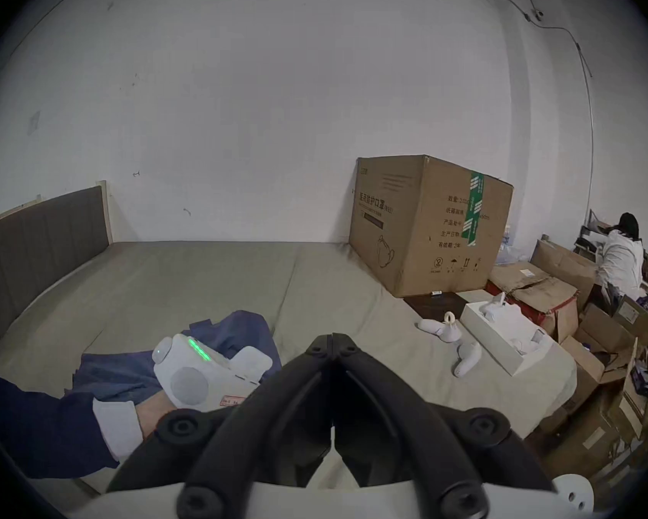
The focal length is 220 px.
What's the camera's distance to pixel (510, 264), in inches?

About 38.4 inches.

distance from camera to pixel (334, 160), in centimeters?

About 109.8 centimeters.

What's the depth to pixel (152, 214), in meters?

About 0.974 meters.

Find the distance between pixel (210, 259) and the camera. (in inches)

About 35.1 inches.

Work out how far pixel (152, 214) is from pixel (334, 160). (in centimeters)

About 107.9 centimeters.

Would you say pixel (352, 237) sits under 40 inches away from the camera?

No.

